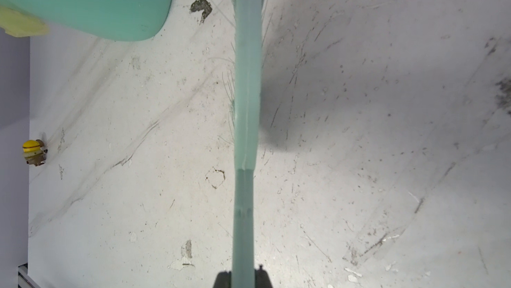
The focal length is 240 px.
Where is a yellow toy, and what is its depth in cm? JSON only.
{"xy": [33, 147], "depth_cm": 46.4}
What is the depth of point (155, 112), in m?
0.292
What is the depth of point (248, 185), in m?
0.100
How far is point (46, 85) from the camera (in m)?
0.481
